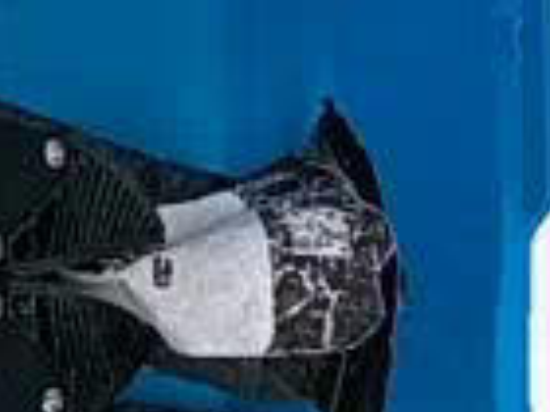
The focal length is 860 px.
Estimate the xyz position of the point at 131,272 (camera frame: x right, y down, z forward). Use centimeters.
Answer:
(-2.7, 1.3, 17.3)

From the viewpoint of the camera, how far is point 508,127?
23.4 cm

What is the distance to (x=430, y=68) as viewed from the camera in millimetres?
250

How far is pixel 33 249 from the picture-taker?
163 millimetres

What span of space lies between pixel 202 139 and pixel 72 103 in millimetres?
38

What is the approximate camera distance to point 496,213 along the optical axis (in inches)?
9.08

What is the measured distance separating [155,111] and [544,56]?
0.361ft

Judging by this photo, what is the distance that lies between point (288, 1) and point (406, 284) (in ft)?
0.314

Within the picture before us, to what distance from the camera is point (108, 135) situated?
0.238 metres

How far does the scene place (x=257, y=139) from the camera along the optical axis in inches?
10.35

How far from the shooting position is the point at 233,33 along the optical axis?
26.5 cm

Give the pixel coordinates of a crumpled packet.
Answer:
(221,284)

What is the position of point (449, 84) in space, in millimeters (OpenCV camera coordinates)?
(51, -35, 246)

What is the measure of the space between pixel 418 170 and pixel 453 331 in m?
0.049

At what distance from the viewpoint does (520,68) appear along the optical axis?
238 millimetres
